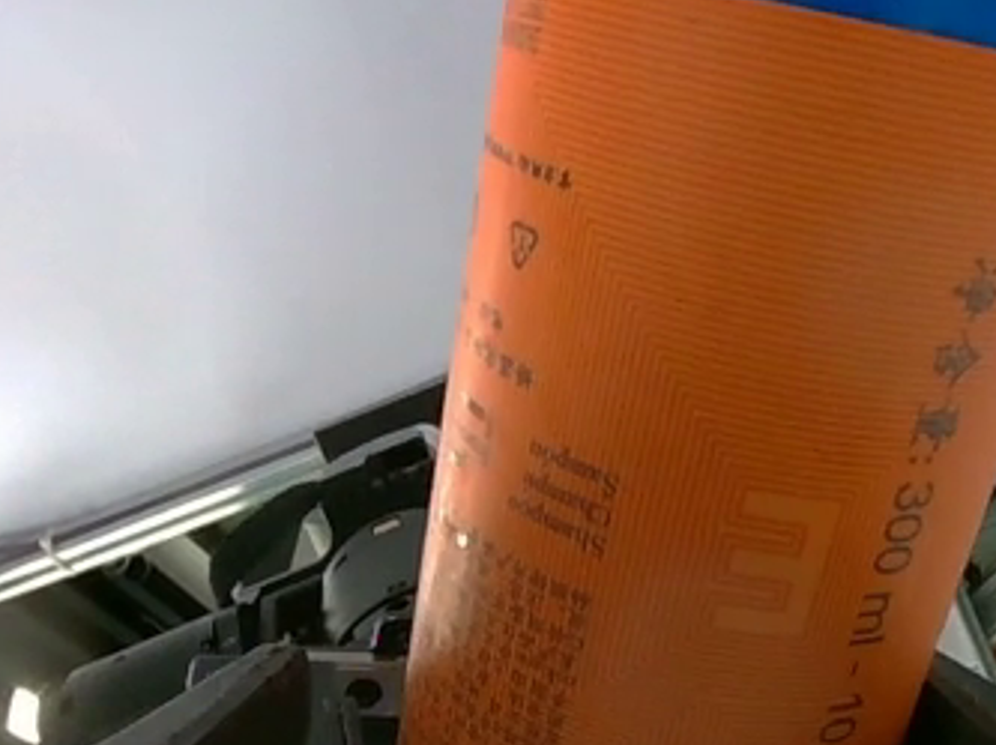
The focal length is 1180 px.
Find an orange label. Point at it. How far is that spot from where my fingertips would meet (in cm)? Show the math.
Where the fingertips would meet: pixel (596, 656), depth ≈ 14.9 cm
Orange label: pixel (773, 234), depth ≈ 9.1 cm
Forward = object depth − fingertip depth = 9.1 − 14.9 = -5.8 cm
Right of the fingertips ≈ 1.4 cm
Down from the fingertips ≈ -4.0 cm
Total distance = √(forward² + right² + down²) = √((-5.8)² + 1.4² + (-4.0)²) = 7.2 cm
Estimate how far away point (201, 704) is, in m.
0.116
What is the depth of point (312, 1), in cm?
65.1
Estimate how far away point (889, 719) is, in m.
0.118
